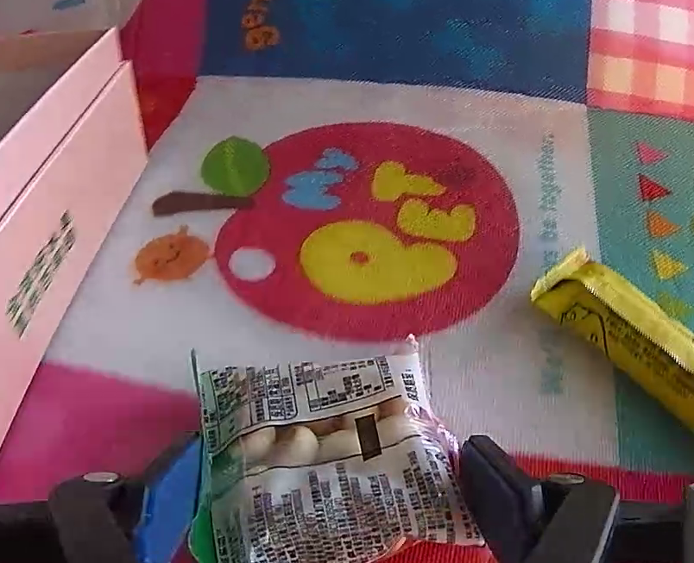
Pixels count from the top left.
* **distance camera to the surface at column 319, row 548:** 4.5 inches.
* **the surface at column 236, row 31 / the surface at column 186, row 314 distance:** 7.1 inches.
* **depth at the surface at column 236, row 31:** 12.6 inches.
